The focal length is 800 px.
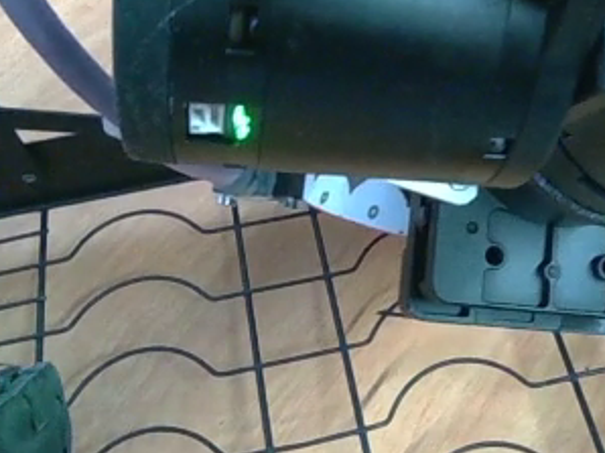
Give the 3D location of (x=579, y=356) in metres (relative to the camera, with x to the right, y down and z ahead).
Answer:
(0.126, 0.059, 0.356)

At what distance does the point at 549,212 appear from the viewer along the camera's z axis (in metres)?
0.191

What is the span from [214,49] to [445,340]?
292 millimetres

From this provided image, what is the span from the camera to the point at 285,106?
100mm

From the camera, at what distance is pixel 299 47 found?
94 mm

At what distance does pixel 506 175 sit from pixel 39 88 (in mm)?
412

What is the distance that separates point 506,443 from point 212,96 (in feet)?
0.926

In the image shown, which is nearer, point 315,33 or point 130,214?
point 315,33

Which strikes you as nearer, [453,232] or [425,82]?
[425,82]

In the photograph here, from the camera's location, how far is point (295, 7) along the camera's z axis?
0.092m

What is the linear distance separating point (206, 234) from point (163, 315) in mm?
46

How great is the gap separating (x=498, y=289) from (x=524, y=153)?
104 mm

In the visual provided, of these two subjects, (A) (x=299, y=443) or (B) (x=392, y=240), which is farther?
(B) (x=392, y=240)

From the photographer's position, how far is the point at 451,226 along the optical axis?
7.91 inches

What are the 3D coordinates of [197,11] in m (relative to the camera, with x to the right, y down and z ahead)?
(-0.012, -0.025, 0.092)

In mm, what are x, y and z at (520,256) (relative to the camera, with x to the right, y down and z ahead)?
(57, 8, 203)

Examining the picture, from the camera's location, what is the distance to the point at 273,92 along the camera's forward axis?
0.099 metres

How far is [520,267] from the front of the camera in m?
0.203

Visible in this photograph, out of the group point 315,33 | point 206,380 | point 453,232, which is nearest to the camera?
point 315,33

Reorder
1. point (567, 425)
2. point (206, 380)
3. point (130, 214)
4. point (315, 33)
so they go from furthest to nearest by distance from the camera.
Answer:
point (130, 214) → point (206, 380) → point (567, 425) → point (315, 33)

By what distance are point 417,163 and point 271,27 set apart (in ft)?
0.092

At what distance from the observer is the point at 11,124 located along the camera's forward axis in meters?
0.353

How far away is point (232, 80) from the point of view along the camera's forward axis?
9.8 cm
